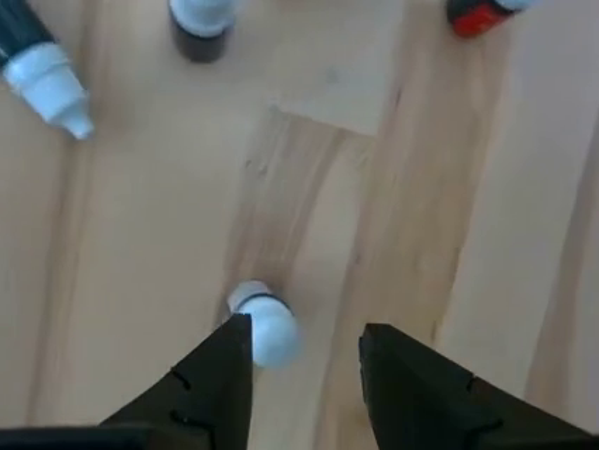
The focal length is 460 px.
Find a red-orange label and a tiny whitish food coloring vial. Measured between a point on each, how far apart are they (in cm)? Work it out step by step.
Red-orange label: at (466, 26), depth ≈ 15.4 cm
Tiny whitish food coloring vial: at (11, 35), depth ≈ 12.1 cm
Difference in the image plane ≈ 13.7 cm
Depth difference = 15.4 - 12.1 = 3.3 cm
Straight-line distance = √(difference in the image plane² + depth difference²) = √(13.7² + 3.3²) = 14.1 cm
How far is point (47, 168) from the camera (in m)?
0.143
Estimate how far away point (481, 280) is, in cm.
17.6
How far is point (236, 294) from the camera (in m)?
0.154
